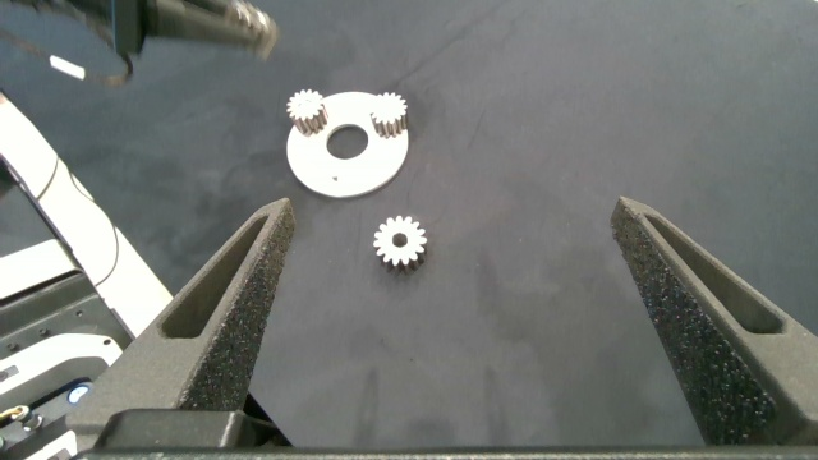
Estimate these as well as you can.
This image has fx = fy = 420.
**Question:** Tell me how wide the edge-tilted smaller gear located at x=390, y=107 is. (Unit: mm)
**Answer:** 38

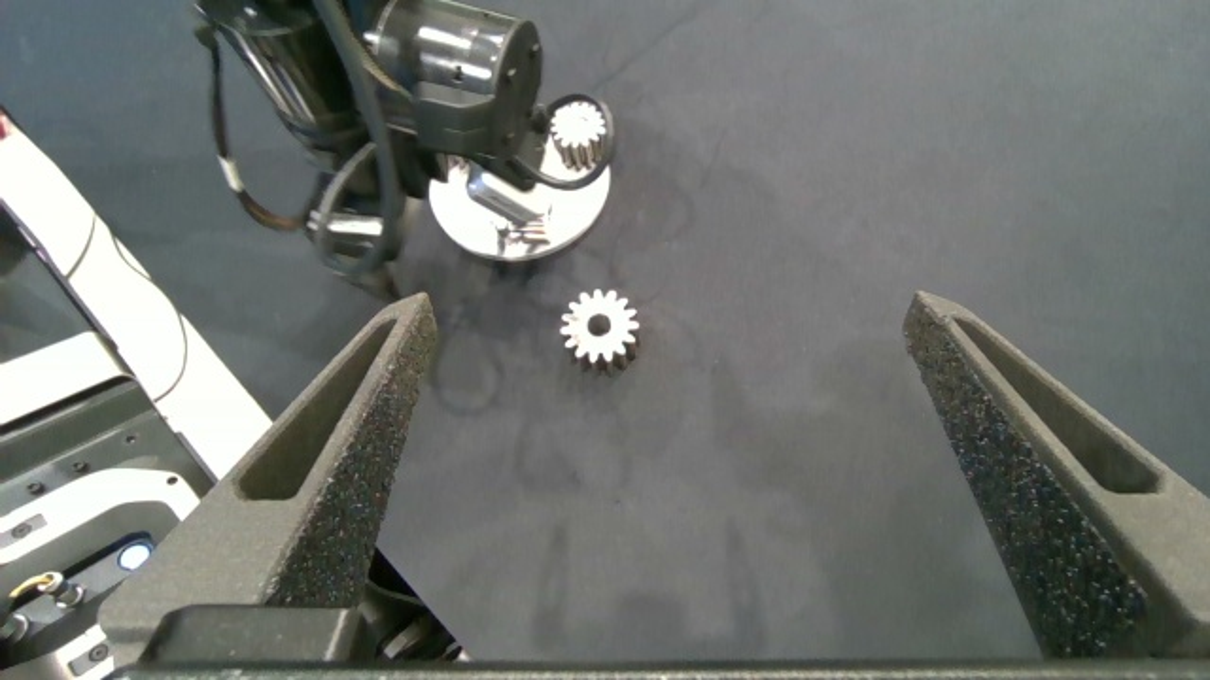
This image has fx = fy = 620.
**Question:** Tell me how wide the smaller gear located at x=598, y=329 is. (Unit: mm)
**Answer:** 50

